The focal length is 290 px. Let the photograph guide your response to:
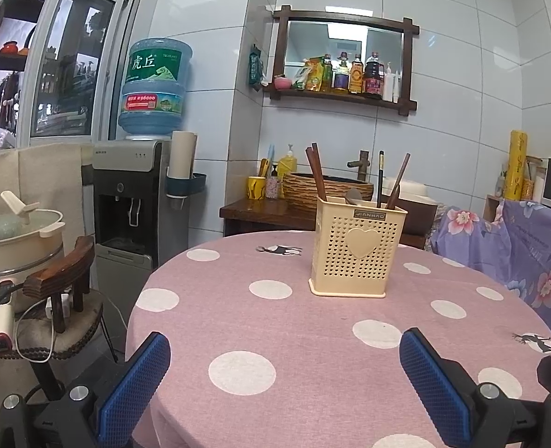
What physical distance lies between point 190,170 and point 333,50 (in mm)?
1020

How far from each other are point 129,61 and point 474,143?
1.682 m

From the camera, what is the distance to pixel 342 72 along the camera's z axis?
1.248 metres

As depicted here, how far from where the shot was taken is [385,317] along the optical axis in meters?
0.399

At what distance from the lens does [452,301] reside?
0.460 meters

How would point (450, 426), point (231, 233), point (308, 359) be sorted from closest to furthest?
point (450, 426)
point (308, 359)
point (231, 233)

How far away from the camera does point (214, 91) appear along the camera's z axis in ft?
3.547

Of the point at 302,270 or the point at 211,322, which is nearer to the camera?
the point at 211,322

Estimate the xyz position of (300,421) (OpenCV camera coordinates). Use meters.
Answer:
(0.021, 0.174, 0.209)

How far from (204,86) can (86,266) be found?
2.947 ft

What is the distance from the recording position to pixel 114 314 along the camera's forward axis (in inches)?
42.12

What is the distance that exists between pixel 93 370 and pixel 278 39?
185.7cm

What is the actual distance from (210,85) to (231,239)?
737 mm

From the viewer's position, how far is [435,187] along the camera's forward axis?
133.8 centimetres

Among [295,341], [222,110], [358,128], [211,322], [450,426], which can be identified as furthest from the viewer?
[358,128]

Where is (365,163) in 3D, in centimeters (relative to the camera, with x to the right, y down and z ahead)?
(43.2, -30.2, 132.2)

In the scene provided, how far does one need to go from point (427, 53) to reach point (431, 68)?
8.9 centimetres

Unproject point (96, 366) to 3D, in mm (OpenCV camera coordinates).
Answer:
(-821, 617, 979)

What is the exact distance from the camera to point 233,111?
1.093 meters

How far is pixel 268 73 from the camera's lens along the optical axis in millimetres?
1392

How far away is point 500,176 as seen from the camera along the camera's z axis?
47.84 inches

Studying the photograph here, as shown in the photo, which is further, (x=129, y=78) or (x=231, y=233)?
(x=231, y=233)

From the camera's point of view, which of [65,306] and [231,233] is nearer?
[65,306]
